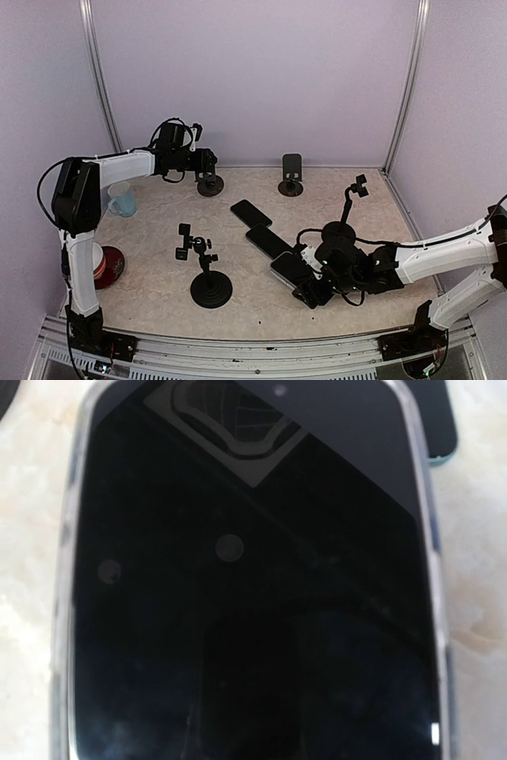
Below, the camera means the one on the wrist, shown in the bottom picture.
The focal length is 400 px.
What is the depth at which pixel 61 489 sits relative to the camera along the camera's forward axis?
164mm

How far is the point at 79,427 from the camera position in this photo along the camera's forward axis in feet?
0.560

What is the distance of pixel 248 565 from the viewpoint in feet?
0.294

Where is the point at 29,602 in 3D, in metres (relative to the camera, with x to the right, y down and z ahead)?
(-0.090, 0.013, 0.153)

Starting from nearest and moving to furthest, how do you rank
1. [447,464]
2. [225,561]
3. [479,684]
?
[225,561] → [479,684] → [447,464]

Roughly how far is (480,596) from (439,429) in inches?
2.75

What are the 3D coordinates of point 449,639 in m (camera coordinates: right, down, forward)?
(0.075, 0.026, 0.142)

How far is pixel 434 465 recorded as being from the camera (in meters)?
0.156

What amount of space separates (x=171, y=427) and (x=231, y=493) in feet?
0.079

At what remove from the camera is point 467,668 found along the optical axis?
0.139m

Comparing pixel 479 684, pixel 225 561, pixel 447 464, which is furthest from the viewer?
pixel 447 464

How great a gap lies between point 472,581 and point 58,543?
168mm

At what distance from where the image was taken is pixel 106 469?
96 mm

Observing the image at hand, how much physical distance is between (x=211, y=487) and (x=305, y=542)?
2.6 cm

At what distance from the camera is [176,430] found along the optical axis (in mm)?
98

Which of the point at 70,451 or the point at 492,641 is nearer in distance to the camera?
the point at 492,641

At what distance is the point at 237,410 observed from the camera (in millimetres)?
98

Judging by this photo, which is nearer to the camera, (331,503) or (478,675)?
(331,503)

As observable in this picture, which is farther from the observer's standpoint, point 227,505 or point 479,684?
point 479,684

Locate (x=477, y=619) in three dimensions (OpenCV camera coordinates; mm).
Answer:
(88, 19, 143)

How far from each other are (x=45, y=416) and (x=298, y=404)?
13.7cm

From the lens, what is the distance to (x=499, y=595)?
145mm

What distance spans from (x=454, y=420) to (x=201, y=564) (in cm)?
13.2
